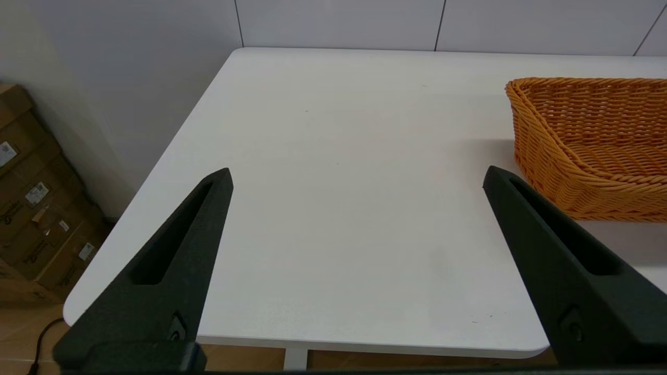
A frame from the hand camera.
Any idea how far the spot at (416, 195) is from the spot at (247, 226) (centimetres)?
19.2 cm
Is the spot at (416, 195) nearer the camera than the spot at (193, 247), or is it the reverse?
the spot at (193, 247)
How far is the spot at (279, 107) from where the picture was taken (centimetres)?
52.5 cm
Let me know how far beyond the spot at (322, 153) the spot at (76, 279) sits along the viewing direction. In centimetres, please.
64.9 cm
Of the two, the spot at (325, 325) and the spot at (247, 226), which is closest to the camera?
the spot at (325, 325)
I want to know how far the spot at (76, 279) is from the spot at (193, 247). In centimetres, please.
133.0 cm
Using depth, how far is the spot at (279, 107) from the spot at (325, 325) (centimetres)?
35.6 cm
